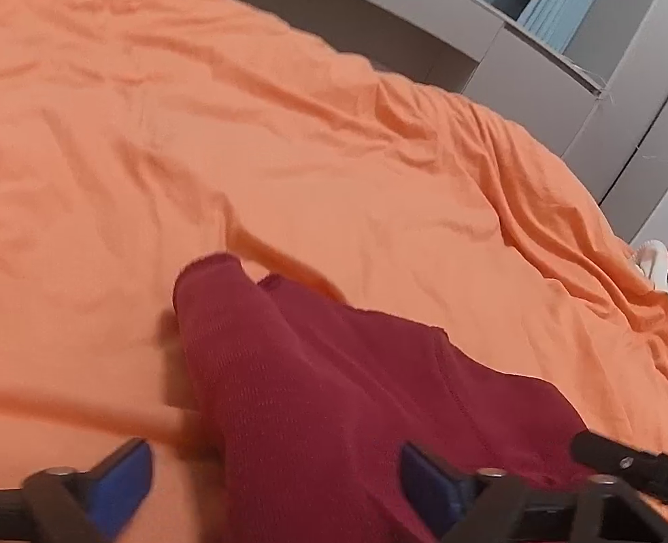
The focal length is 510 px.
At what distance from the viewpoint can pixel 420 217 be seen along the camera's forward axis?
0.632m

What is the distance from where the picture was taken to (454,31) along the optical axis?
1584 mm

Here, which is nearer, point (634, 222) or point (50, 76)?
point (50, 76)

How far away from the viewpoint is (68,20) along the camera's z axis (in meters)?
0.663

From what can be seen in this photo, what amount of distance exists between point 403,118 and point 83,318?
2.242ft

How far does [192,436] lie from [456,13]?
1.726 meters

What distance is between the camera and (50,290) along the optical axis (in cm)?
26.6

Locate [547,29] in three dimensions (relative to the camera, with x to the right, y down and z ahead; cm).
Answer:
(97.1, -109.0, 194.8)

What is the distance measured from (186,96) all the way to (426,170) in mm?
393

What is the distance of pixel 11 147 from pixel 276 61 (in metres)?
0.588

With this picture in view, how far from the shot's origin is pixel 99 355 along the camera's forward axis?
249 millimetres

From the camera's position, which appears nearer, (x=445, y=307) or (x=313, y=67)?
(x=445, y=307)

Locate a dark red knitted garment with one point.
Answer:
[339,395]

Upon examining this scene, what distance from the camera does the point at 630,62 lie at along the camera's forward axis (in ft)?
5.239

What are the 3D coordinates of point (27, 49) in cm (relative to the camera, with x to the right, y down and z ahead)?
(-37.4, -29.5, 51.5)

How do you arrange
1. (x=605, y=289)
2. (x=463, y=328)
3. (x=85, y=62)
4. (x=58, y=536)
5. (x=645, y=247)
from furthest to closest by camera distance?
1. (x=645, y=247)
2. (x=605, y=289)
3. (x=85, y=62)
4. (x=463, y=328)
5. (x=58, y=536)

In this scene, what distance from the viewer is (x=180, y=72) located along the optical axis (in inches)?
27.22

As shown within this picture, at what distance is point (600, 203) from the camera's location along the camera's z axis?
190.4 centimetres
